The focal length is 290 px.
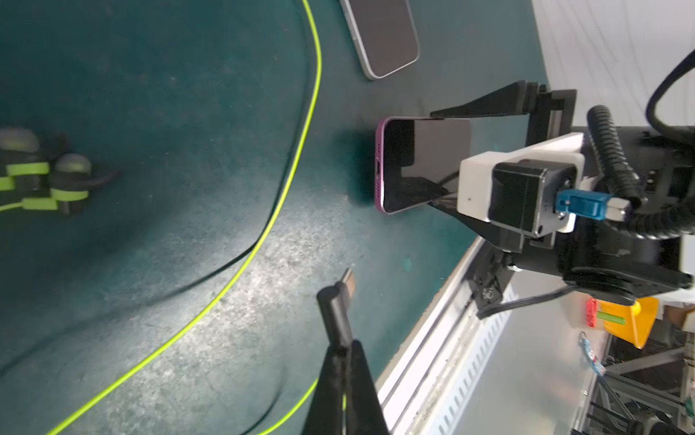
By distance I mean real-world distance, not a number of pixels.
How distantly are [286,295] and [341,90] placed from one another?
0.150m

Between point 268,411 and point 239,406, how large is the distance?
2.2 centimetres

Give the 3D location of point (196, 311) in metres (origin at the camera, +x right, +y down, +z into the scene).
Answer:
(-0.088, 0.051, 0.169)

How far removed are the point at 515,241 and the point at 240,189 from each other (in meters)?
0.177

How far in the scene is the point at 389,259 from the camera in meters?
0.265

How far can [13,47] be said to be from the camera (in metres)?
0.116

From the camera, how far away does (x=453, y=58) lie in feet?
1.009

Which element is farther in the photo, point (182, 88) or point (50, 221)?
point (182, 88)

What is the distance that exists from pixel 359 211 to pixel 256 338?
0.115 metres

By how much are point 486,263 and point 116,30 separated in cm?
38.3

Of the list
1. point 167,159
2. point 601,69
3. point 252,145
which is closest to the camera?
point 167,159

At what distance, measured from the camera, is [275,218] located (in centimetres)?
19.5

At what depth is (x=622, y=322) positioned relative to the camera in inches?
25.70

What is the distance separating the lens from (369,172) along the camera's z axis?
0.244 metres

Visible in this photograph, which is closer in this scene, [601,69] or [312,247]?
[312,247]

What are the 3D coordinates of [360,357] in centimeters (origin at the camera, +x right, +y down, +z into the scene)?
(0.4, 3.9, 8.9)

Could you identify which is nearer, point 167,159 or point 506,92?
point 167,159

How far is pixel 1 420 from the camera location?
125mm

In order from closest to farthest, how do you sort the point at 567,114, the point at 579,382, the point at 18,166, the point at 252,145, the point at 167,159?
the point at 18,166 < the point at 167,159 < the point at 252,145 < the point at 567,114 < the point at 579,382

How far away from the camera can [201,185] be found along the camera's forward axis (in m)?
0.165

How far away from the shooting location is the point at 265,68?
183mm

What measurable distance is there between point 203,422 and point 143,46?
200 mm

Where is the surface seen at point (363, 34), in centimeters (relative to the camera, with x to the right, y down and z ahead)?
(1.3, -13.9, 22.5)
